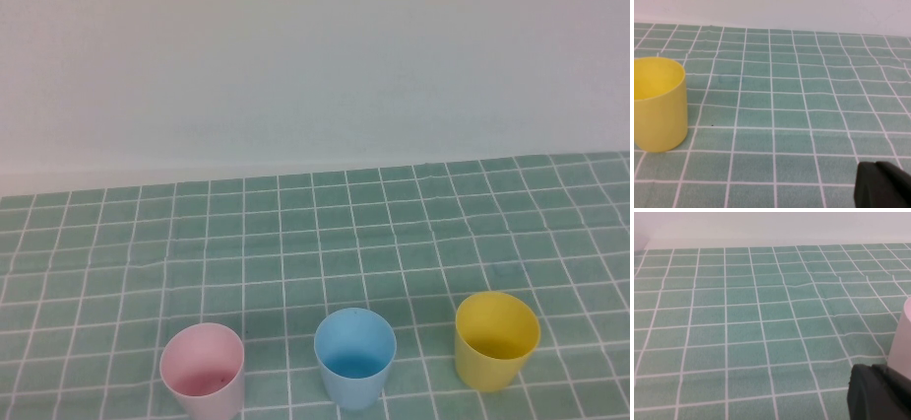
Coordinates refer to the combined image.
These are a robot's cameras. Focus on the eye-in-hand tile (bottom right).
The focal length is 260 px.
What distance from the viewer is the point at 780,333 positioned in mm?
337

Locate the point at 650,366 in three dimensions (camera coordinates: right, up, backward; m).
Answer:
(-0.130, -0.051, -0.289)

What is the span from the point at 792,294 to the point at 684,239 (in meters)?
0.277

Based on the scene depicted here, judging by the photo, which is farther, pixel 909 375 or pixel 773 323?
pixel 773 323

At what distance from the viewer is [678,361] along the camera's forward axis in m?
0.296

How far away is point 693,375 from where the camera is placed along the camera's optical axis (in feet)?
0.924

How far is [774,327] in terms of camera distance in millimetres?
347

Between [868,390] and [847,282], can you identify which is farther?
[847,282]

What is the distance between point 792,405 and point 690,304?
21.1 cm

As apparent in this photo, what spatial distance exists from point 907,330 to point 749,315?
0.196 meters

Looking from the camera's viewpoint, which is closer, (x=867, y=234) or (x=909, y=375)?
(x=909, y=375)

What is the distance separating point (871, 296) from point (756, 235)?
275 millimetres

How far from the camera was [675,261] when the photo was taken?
47.9 cm

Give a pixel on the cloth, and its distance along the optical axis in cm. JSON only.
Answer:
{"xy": [807, 284], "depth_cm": 43.7}

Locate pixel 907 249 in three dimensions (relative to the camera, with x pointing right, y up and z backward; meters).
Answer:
(0.295, 0.151, -0.569)

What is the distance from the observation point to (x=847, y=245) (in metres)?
0.572

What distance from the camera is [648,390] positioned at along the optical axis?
0.266m

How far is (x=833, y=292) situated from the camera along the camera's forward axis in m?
0.420
